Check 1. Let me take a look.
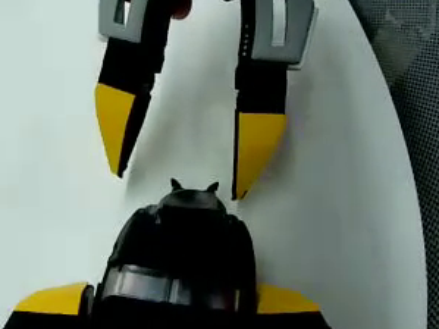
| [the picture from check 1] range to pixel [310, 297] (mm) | 159 |
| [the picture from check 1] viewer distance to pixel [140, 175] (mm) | 181 |
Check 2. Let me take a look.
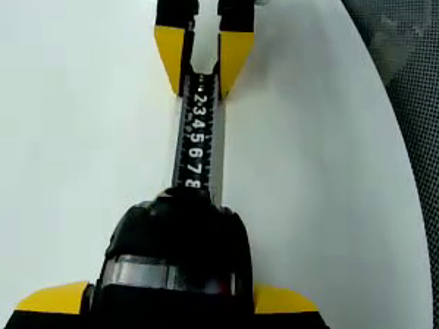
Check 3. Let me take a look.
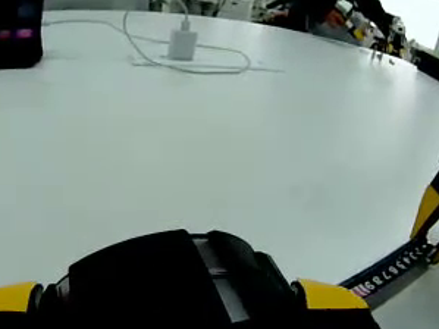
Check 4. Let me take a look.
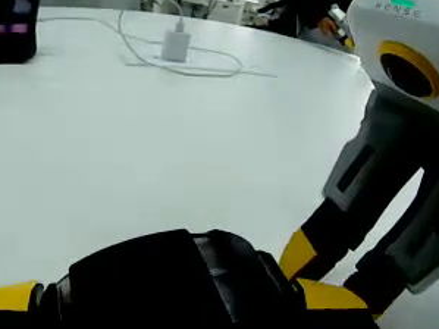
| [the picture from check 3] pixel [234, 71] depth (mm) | 526 |
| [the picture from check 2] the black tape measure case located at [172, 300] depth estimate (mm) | 74 |
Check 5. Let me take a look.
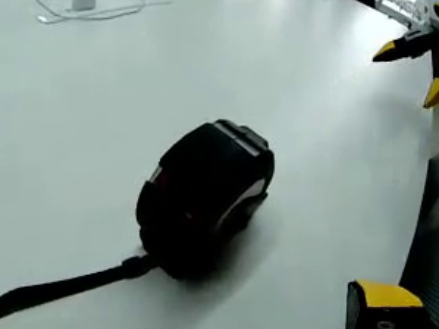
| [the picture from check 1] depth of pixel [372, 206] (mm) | 187 |
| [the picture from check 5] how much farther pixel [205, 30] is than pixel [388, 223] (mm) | 249 |
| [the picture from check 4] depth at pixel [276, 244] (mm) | 221 |
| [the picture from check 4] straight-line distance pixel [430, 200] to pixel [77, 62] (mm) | 475 |
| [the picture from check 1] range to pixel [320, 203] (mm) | 185 |
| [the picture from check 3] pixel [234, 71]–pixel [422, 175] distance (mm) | 350 |
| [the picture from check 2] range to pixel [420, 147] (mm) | 227 |
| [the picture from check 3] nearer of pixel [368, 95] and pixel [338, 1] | pixel [368, 95] |
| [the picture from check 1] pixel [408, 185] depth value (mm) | 197 |
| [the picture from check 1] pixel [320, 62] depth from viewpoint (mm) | 242 |
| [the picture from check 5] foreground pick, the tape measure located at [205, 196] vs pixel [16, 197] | tape measure located at [205, 196] |
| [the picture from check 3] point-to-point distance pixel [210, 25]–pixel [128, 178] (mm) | 815 |
